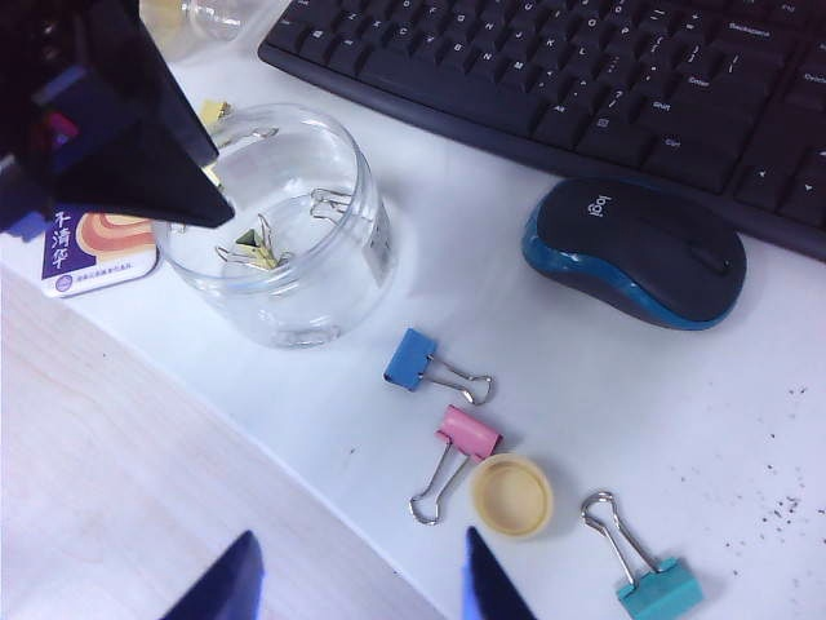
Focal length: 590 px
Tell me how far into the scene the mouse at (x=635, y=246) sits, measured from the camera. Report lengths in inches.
Approx. 9.8 inches.
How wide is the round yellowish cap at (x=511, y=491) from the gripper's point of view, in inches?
Approx. 1.2 inches.
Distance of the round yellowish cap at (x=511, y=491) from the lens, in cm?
Approx. 24.2 centimetres.
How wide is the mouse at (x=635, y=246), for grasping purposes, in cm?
Approx. 5.5 centimetres.
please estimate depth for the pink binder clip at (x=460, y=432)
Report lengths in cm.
Approx. 25.3 centimetres.
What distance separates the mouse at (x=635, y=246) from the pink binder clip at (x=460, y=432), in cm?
Approx. 10.9 centimetres.
